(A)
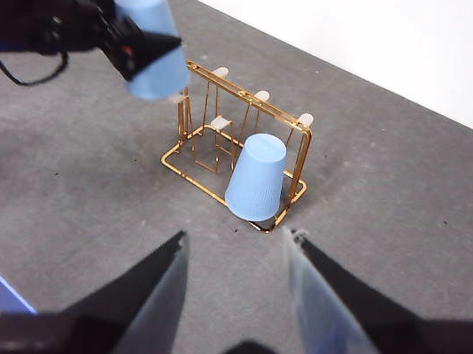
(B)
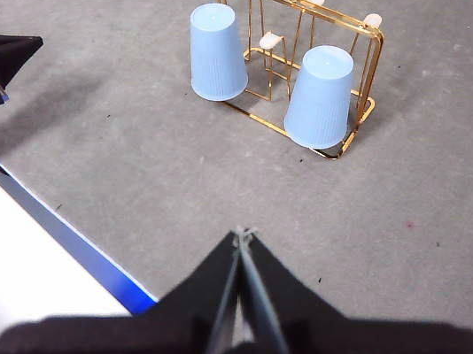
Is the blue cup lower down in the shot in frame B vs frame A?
No
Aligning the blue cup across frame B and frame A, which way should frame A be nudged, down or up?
Up
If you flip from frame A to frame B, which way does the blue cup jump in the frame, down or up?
Up
